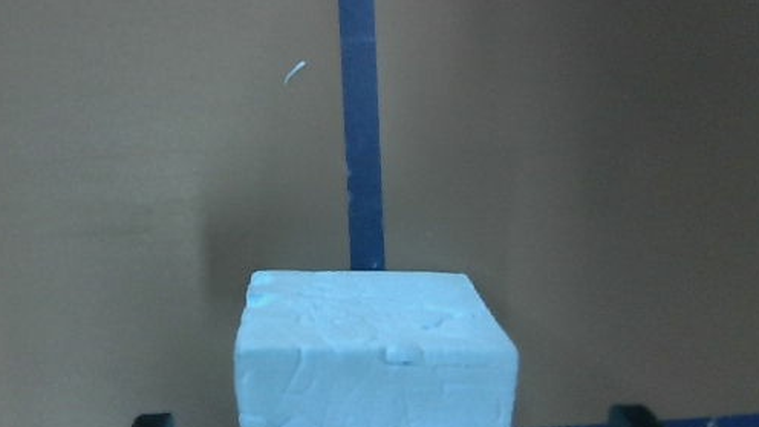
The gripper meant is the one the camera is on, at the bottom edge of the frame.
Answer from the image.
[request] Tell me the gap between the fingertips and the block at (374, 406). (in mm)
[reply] 17
